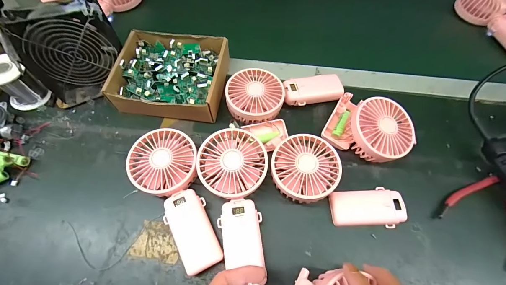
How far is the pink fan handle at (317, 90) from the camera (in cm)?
39.8
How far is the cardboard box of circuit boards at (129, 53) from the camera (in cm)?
39.9
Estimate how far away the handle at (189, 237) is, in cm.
29.9
